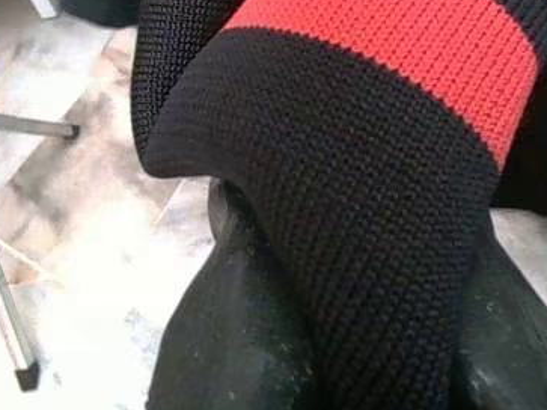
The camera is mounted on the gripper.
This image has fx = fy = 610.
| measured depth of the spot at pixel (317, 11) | 6 centimetres. |
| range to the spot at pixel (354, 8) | 6 centimetres. |
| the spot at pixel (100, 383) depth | 81 centimetres. |
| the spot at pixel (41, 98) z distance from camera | 113 centimetres. |
